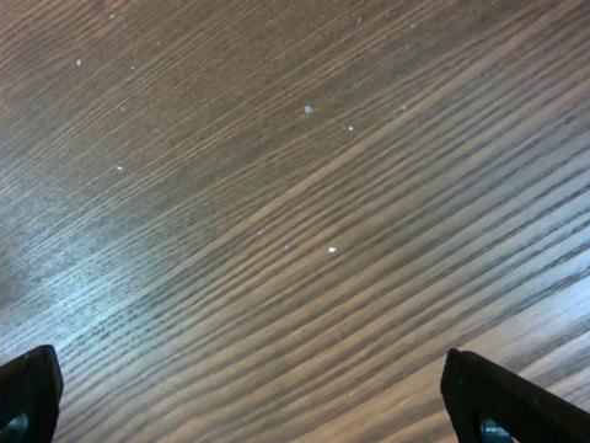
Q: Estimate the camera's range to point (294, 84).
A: Around 19.0 cm
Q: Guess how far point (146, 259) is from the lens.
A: Around 20.0 cm
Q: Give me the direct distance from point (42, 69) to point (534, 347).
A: Around 27.8 cm
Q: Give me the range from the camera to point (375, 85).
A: Around 18.8 cm
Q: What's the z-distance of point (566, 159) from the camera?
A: Around 18.5 cm
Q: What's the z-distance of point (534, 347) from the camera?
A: Around 19.2 cm
